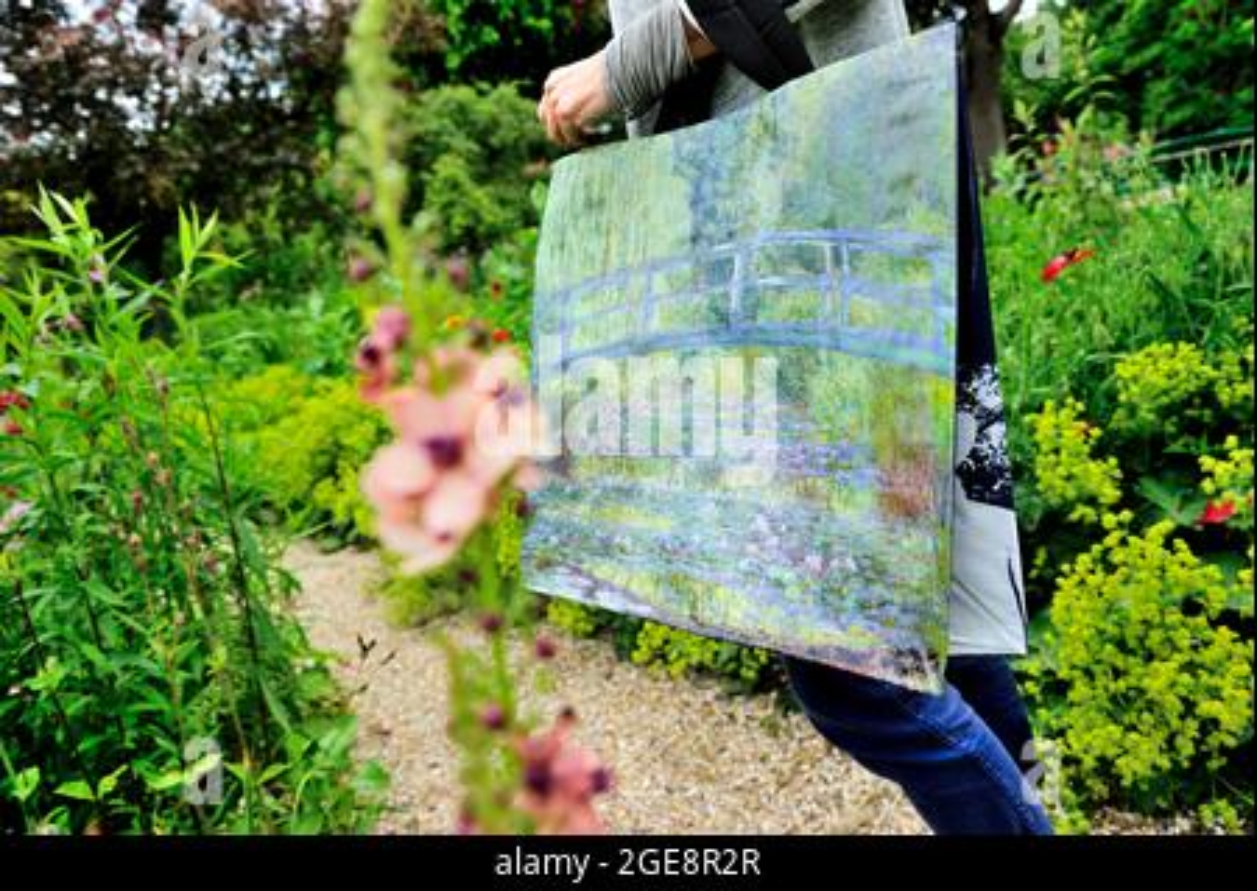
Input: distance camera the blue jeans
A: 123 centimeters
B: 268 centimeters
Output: A
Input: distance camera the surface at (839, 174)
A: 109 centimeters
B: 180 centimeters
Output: A
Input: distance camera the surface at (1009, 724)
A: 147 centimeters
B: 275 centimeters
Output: A
